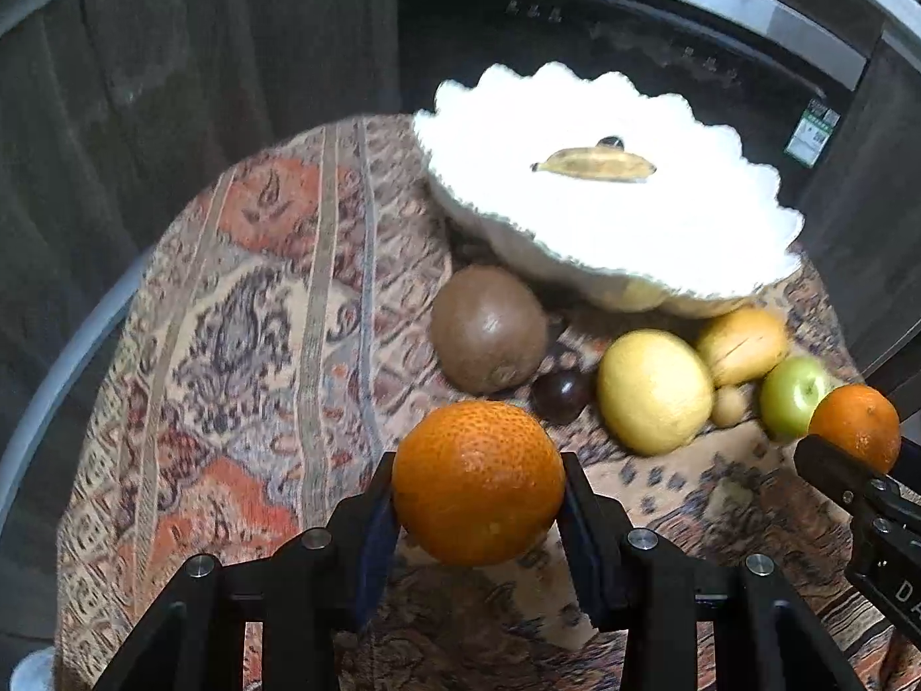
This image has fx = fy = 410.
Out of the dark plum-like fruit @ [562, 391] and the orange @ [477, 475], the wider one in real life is the orange.
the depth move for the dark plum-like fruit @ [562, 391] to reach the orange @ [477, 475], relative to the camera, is closer
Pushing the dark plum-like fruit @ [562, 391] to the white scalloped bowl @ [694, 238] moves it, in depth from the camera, farther
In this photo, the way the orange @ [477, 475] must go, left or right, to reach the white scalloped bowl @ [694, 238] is right.
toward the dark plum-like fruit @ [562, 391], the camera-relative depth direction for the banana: closer
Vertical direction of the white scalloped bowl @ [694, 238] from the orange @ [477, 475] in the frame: up
